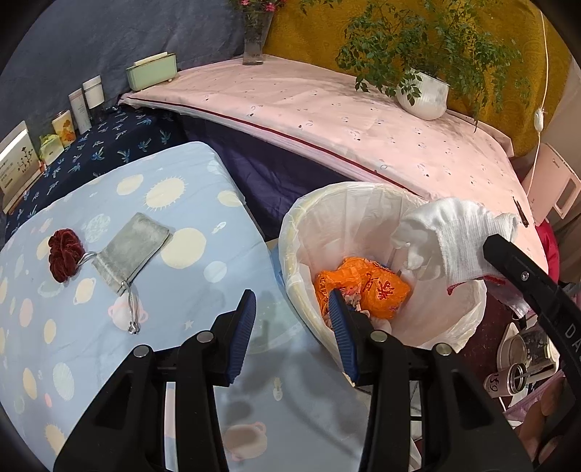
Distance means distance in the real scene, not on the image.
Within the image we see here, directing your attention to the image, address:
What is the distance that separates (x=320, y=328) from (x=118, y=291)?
0.21 meters

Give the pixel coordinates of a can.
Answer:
(510,378)

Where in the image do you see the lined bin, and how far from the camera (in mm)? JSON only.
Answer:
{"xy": [468, 323], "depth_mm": 165}

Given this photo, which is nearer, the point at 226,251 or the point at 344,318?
the point at 344,318

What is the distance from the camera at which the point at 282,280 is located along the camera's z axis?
21.2 cm

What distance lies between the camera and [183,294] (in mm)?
191

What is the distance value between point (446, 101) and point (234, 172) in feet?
2.33

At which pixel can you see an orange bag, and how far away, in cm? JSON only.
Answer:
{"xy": [366, 288], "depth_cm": 35.8}

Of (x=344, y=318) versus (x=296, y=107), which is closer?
(x=344, y=318)

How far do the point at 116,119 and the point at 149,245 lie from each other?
29.74 inches

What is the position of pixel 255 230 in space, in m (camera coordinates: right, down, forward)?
(-0.041, -0.006, 0.257)

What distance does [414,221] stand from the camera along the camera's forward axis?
137mm

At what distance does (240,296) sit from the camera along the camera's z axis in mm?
196

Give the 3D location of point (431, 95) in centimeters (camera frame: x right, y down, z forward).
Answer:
(37.8, -37.7, 42.4)

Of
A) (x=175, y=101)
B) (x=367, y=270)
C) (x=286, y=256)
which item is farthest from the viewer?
(x=175, y=101)

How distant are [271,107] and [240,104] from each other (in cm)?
6.7

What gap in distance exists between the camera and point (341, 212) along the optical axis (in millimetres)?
315

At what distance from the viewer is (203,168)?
31.2 centimetres

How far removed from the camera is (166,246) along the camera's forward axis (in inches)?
8.73

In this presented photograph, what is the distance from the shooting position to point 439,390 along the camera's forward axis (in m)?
0.05
